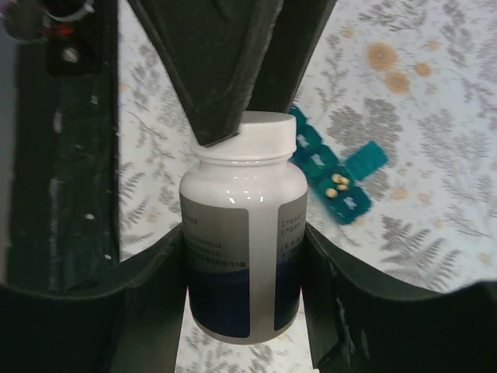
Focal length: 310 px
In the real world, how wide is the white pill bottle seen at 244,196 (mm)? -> Roughly 46 mm
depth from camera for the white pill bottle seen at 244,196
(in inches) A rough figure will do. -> Roughly 4 in
